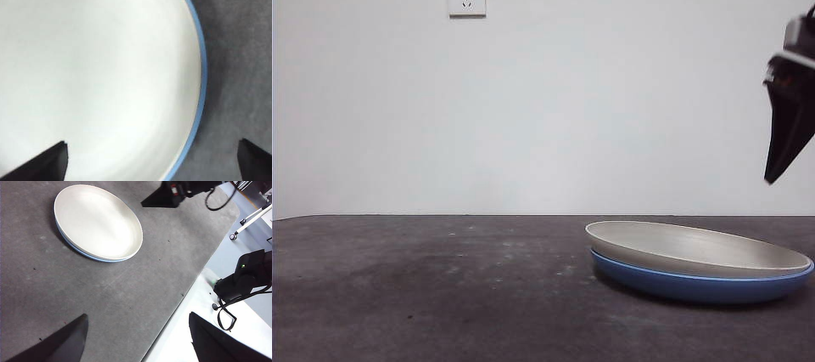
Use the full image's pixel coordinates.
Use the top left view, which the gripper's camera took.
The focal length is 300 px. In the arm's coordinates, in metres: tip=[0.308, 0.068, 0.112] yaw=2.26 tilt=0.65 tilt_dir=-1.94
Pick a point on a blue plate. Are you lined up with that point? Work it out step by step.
Blue plate: pixel (200, 71)
Going straight down, the gripper lands at: (190, 145)
Offset right in the picture ≈ 0.006 m
Offset up in the picture ≈ 0.044 m
Picture right, in the arm's axes = (cos(yaw), sin(yaw)) = (cos(2.26), sin(2.26)) = (-0.636, 0.772)
Picture up, in the arm's axes = (-sin(yaw), cos(yaw)) = (-0.772, -0.636)
Move = offset right · picture right + offset up · picture up = 0.006 · (-0.636, 0.772) + 0.044 · (-0.772, -0.636) = (-0.038, -0.023) m
Target = tip + move = (0.308, 0.068) + (-0.038, -0.023) = (0.270, 0.045) m
Length of the move = √((-0.038)² + (-0.023)²) = 0.044 m
Lined up (within 0.02 m)? 0.044 ≥ 0.02, so no
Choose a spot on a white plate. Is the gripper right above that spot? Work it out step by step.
White plate: pixel (67, 64)
Going straight down, the gripper lands at: (190, 145)
Offset right in the picture ≈ -0.099 m
Offset up in the picture ≈ 0.058 m
Picture right, in the arm's axes = (cos(yaw), sin(yaw)) = (cos(2.26), sin(2.26)) = (-0.636, 0.772)
Picture up, in the arm's axes = (-sin(yaw), cos(yaw)) = (-0.772, -0.636)
Move = offset right · picture right + offset up · picture up = -0.099 · (-0.636, 0.772) + 0.058 · (-0.772, -0.636) = (0.018, -0.113) m
Target = tip + move = (0.308, 0.068) + (0.018, -0.113) = (0.326, -0.045) m
Length of the move = √(0.018² + (-0.113)²) = 0.114 m
Lined up (within 0.02 m)? 0.114 ≥ 0.02, so no
